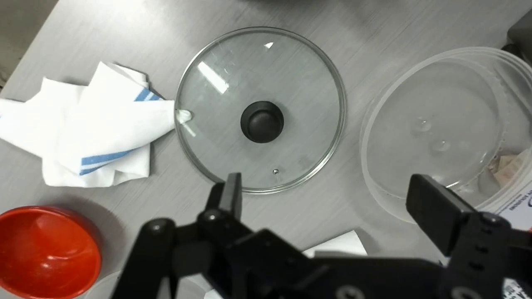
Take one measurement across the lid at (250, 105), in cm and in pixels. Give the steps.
True size ≈ 24.5 cm
Opposite edges: (180, 81), (340, 137)
Size in pixels = √((340 - 180)² + (137 - 81)²) = 170 px
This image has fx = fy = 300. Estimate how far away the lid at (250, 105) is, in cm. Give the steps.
Depth = focal length × true size / size in pixels = 300 × 24.5 / 170 = 43.2 cm
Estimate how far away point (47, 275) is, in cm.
47.4
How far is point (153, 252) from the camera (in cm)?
9.4
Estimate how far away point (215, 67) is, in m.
0.418
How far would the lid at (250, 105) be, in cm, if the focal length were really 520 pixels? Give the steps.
Depth = focal length × true size / size in pixels = 520 × 24.5 / 170 = 74.9 cm
